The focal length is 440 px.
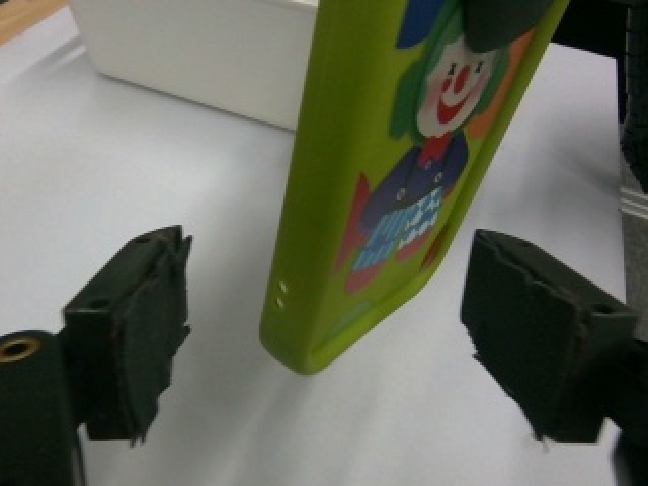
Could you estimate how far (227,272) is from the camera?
241 millimetres

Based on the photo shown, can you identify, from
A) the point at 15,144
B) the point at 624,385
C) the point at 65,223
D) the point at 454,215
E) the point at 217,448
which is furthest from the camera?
the point at 15,144

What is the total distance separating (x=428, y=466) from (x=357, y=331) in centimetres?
10.4

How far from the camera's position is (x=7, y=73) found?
33.4cm

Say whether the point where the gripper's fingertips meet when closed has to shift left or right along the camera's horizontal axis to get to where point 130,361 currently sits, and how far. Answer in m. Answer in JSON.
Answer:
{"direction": "left", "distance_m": 0.031}

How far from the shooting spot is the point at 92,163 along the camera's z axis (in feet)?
0.924

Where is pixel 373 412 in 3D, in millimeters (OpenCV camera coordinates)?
(22, 78, 204)

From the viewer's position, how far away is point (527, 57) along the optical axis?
0.116 m

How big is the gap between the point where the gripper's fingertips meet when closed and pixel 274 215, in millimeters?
161

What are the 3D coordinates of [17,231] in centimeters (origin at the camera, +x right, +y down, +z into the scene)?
(-18.0, -0.7, 24.2)

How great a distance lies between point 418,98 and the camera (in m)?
0.085

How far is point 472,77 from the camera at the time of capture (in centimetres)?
9.9

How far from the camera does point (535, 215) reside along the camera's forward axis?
29.2 centimetres

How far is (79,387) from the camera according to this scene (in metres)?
0.066

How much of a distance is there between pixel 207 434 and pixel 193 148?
0.624 ft

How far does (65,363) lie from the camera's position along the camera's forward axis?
0.064 meters

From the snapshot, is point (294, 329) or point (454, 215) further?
point (454, 215)

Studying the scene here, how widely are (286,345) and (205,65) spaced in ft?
0.822

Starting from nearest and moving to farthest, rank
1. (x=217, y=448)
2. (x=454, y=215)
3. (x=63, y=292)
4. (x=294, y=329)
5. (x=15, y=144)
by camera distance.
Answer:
(x=294, y=329), (x=454, y=215), (x=217, y=448), (x=63, y=292), (x=15, y=144)

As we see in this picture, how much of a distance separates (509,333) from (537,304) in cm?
1.1

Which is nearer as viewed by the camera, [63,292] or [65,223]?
[63,292]

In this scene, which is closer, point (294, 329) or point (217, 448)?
point (294, 329)

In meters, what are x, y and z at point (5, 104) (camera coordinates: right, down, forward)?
(-0.241, -0.105, 0.311)

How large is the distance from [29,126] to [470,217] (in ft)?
1.021

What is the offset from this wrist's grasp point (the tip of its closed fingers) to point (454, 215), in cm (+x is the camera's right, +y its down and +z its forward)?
(4.1, -1.6, 2.9)

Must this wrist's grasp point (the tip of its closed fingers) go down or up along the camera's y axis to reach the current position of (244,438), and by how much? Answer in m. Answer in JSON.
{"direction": "down", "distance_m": 0.078}
